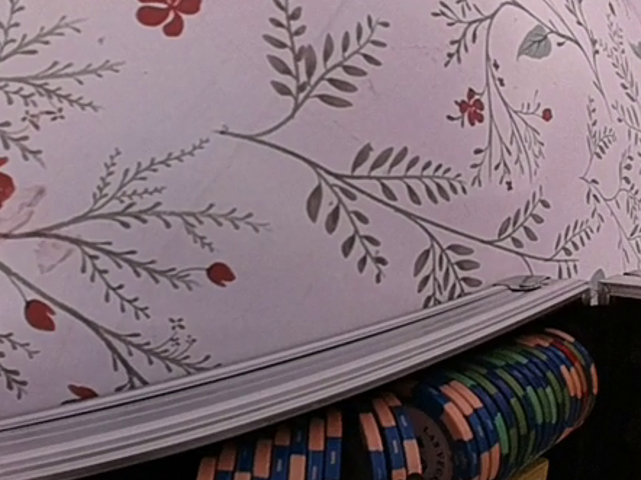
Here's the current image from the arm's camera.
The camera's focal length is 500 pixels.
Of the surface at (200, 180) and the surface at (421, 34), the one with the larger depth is the surface at (421, 34).
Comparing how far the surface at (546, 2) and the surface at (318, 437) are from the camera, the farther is the surface at (546, 2).
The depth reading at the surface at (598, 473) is 149 mm.
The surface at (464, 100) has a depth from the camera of 164 mm.
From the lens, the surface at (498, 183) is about 173 mm away.
